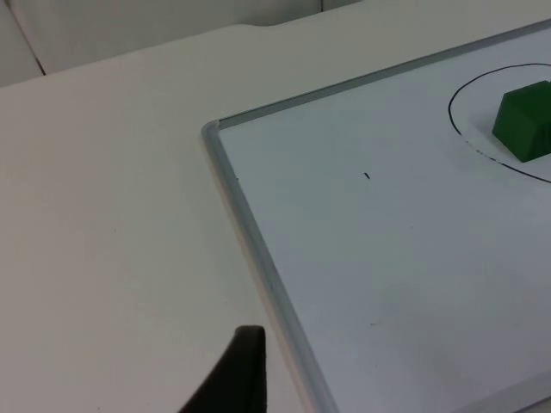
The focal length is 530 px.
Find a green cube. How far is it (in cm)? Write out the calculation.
Position in the image: (523, 120)
Edges: (521, 88), (521, 161)
Span in the image = 161 - 88 = 73 px
Actual span ≈ 6.9 cm
Distance = focal length * actual span / span in the image = 530 * 6.9 / 73 = 50.1 cm
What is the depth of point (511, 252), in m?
0.45
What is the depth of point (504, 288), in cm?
42.7
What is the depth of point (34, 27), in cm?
67.0
